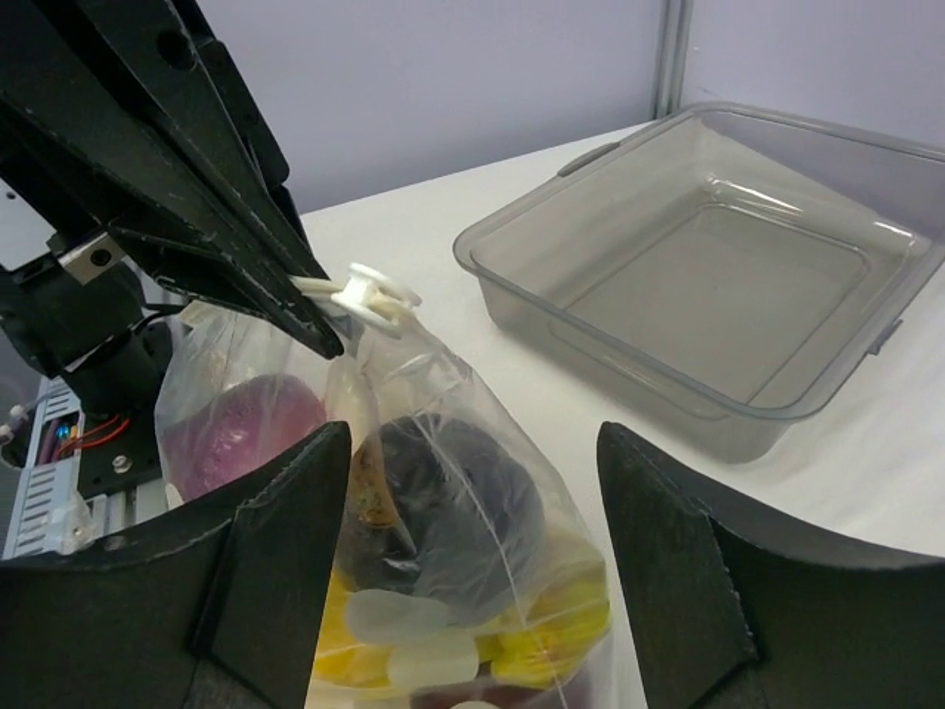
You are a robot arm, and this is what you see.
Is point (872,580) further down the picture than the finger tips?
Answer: Yes.
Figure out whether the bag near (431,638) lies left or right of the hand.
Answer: Compared with the jaws, the bag near (431,638) is off to the left.
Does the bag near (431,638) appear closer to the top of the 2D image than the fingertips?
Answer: No.
